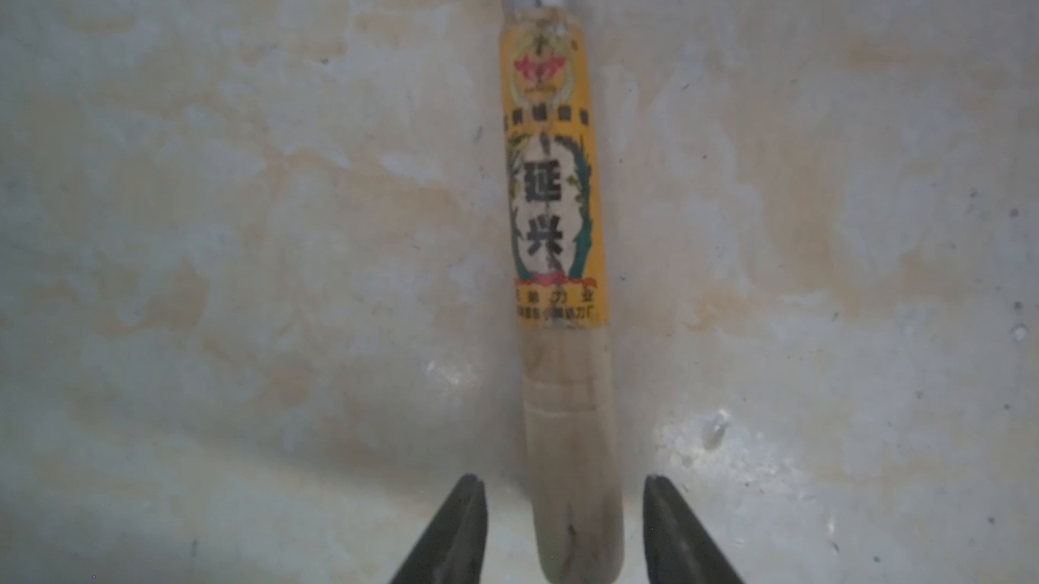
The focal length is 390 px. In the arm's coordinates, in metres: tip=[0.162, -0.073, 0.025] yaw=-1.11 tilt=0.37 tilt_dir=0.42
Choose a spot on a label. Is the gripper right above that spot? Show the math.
Label: pixel (545, 75)
Spot straight below the gripper: (552, 488)
Gap right in the picture ~ -0.002 m
Gap up in the picture ~ 0.089 m
Picture right, in the arm's axes = (cos(yaw), sin(yaw)) = (cos(-1.11), sin(-1.11)) = (0.445, -0.896)
Picture up, in the arm's axes = (-sin(yaw), cos(yaw)) = (0.896, 0.445)
Move = gap right * picture right + gap up * picture up = -0.002 * (0.445, -0.896) + 0.089 * (0.896, 0.445) = (0.079, 0.041) m
Goal = tip + move = (0.162, -0.073) + (0.079, 0.041) = (0.241, -0.032) m
Length of the move = sqrt(0.079**2 + 0.041**2) = 0.089 m
Lined up (within 0.02 m)? 0.089 >= 0.02, so no
